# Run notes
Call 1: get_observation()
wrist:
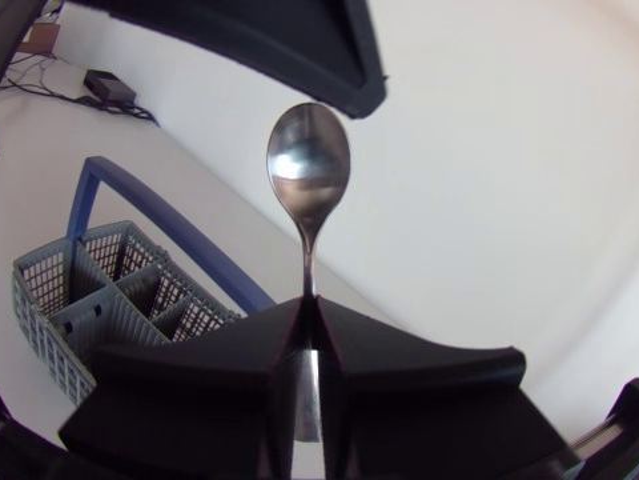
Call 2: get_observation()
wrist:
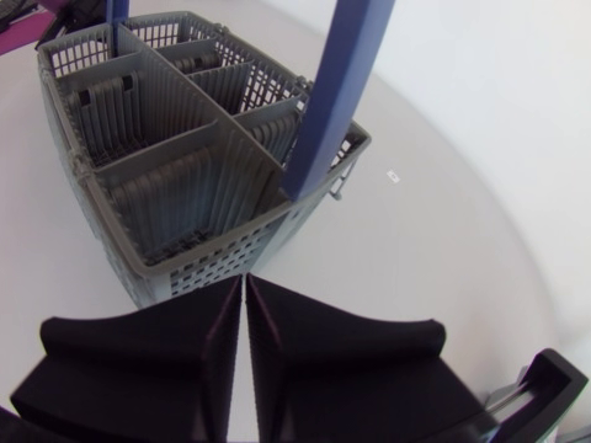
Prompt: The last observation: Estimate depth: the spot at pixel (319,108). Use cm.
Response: Its depth is about 8.4 centimeters.

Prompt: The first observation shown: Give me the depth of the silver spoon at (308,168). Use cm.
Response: The depth is 8.8 centimeters.

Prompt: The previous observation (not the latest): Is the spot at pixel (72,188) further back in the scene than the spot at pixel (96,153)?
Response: No

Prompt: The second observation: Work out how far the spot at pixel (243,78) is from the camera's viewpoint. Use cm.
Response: 19.9 centimeters or so.

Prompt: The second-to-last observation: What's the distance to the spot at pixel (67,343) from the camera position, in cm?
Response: Roughly 18.0 centimeters from the viewpoint.

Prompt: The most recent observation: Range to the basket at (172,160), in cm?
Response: Approximately 13.6 centimeters.

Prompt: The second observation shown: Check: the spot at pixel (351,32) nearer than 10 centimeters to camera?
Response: Yes

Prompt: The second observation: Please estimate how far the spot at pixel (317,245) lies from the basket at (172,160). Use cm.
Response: I'd say 15.6 centimeters.

